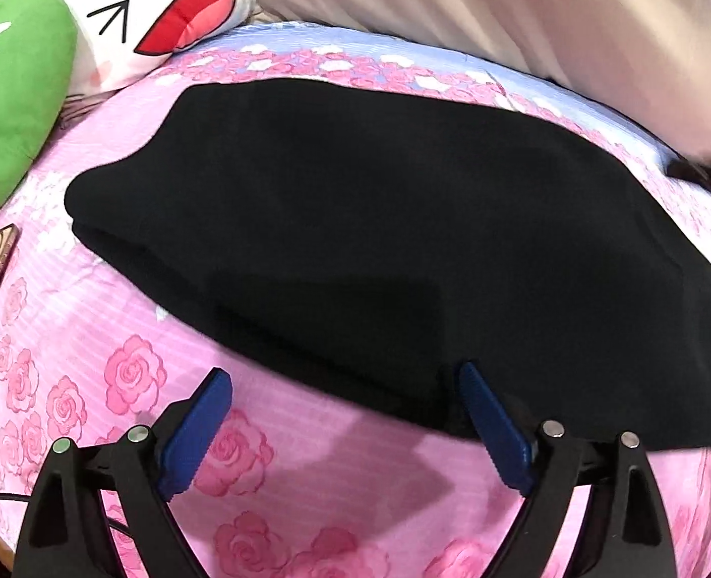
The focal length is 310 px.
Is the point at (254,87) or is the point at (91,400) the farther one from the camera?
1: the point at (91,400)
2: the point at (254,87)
2

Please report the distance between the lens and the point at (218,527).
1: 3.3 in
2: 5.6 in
1

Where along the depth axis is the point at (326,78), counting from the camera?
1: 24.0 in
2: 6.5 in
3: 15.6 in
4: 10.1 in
4

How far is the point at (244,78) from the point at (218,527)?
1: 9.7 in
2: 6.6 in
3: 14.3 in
3

